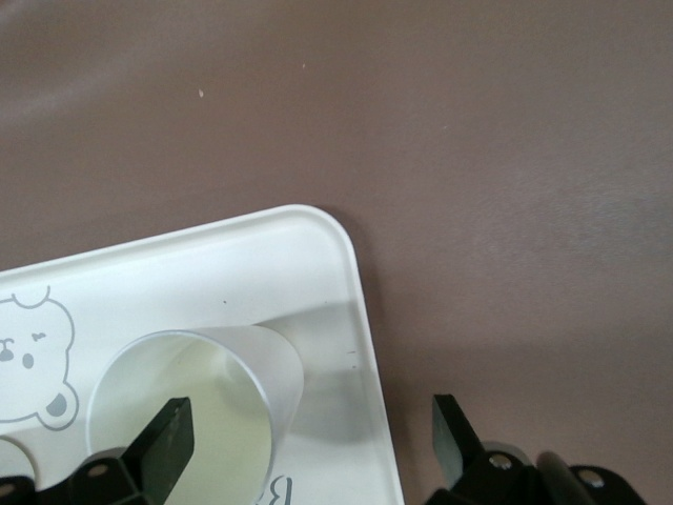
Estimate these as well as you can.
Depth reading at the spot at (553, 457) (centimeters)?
The depth of the spot at (553, 457) is 11cm.
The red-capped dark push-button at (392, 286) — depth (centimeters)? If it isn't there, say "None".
None
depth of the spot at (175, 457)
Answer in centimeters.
From where the picture was taken, the spot at (175, 457) is about 13cm away.
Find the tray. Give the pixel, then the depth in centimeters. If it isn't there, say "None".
(209, 274), 24cm
